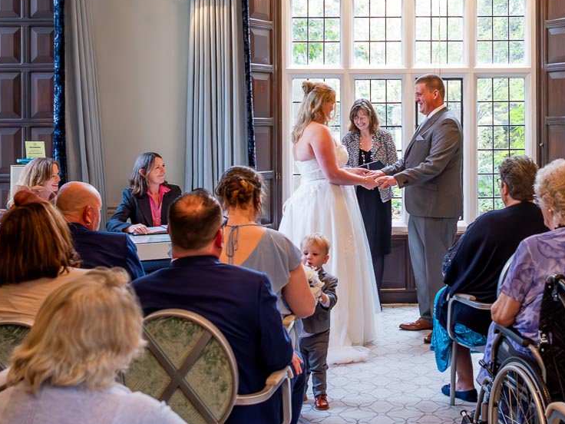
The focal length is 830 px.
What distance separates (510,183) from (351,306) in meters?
1.83

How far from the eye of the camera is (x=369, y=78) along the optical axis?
710cm

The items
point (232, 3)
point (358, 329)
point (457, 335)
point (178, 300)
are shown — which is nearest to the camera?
point (178, 300)

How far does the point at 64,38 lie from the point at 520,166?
385cm

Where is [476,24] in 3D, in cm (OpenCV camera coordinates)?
(166, -161, 692)

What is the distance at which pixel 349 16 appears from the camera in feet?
23.0

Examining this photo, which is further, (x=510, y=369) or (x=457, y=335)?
(x=457, y=335)

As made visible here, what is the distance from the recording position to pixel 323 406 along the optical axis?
4351 mm

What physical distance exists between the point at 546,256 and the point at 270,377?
1008 millimetres

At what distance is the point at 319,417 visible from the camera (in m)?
4.24

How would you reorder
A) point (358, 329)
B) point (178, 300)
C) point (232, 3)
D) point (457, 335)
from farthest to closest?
point (232, 3) > point (358, 329) > point (457, 335) > point (178, 300)

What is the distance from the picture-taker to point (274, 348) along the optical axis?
2.67 metres

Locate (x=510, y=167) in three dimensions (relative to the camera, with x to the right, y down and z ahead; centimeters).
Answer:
(107, -20, 382)

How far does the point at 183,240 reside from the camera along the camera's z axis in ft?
8.71

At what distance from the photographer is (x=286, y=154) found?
709 centimetres

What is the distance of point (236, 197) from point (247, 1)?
11.7 feet

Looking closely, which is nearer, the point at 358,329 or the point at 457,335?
the point at 457,335

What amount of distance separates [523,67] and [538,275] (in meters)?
4.44

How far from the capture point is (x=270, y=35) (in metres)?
6.87

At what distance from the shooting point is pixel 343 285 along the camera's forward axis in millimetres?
5298

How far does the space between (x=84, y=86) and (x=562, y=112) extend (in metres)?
3.73

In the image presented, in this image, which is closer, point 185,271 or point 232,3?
point 185,271

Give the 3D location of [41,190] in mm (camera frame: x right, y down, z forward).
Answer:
(-1317, -133, 4885)
